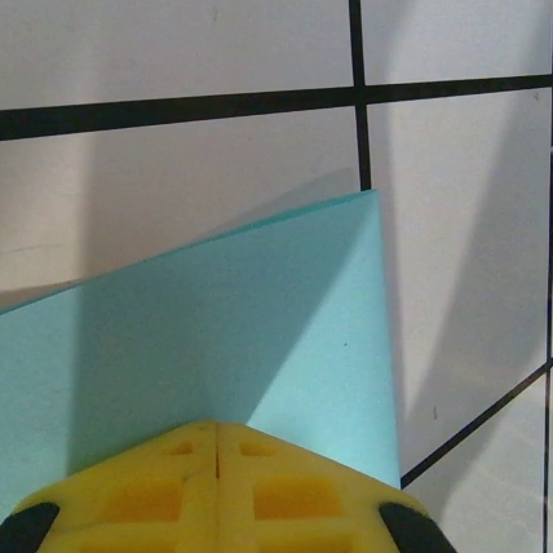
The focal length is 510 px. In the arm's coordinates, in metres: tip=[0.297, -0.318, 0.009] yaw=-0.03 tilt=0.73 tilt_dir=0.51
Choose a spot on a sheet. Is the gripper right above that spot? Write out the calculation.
Sheet: at (180, 337)
Where the gripper would land: (206, 446)
Error right in the picture ≈ -0.007 m
Error up in the picture ≈ 0.023 m
Picture right, in the arm's axes = (cos(yaw), sin(yaw)) = (cos(-0.03), sin(-0.03)) = (1.000, -0.030)
Picture up, in the arm's axes = (-sin(yaw), cos(yaw)) = (0.030, 1.000)
Move = error right * picture right + error up * picture up = -0.007 * (1.000, -0.030) + 0.023 * (0.030, 1.000) = (-0.006, 0.023) m
Target = tip + move = (0.297, -0.318) + (-0.006, 0.023) = (0.291, -0.295) m
Distance to move = sqrt((-0.006)^2 + 0.023^2) = 0.024 m
Lined up (within 0.02 m)? 0.024 >= 0.02, so no
